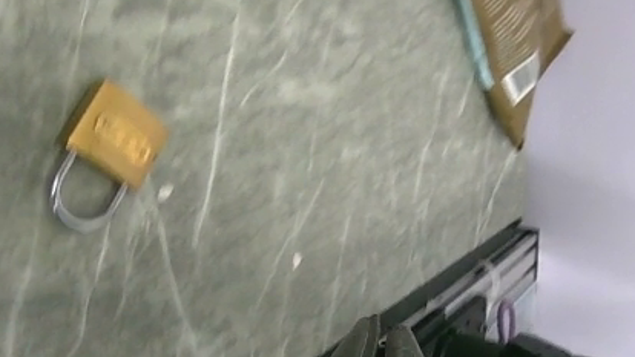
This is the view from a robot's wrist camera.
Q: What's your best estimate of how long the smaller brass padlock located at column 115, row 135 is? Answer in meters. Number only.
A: 0.057
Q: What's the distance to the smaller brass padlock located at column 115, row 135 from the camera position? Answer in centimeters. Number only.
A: 23.9
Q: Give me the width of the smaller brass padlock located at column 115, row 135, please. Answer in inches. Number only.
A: 1.3
